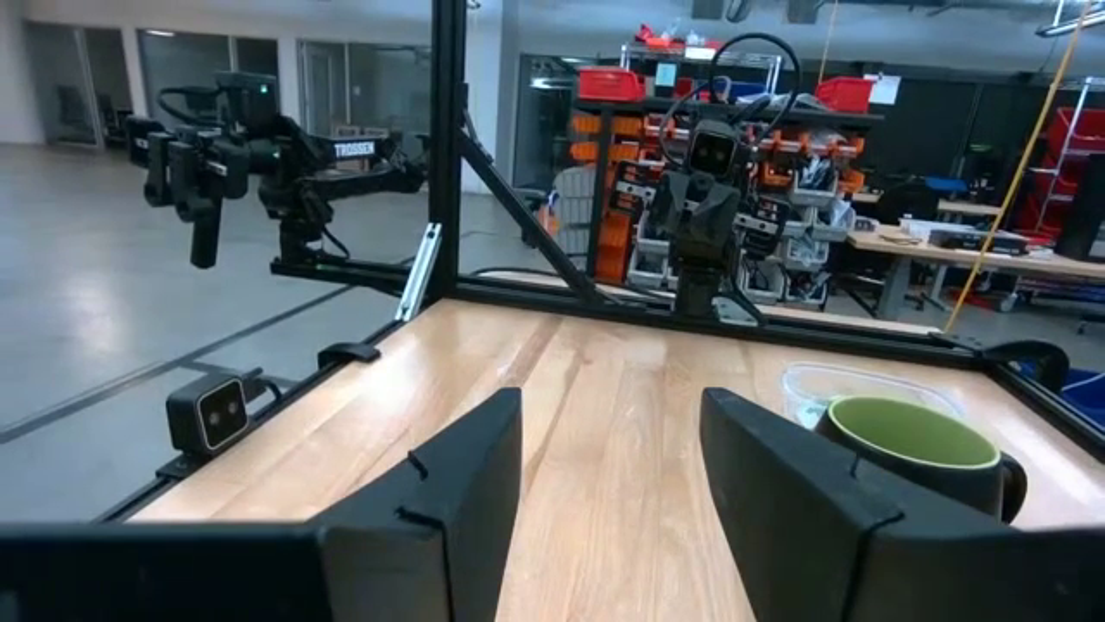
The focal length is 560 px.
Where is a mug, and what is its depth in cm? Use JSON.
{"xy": [903, 437], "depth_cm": 34.2}
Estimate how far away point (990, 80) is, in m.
3.90
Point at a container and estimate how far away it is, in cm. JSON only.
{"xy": [819, 382], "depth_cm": 62.8}
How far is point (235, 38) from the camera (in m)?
4.93
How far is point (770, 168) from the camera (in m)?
2.16
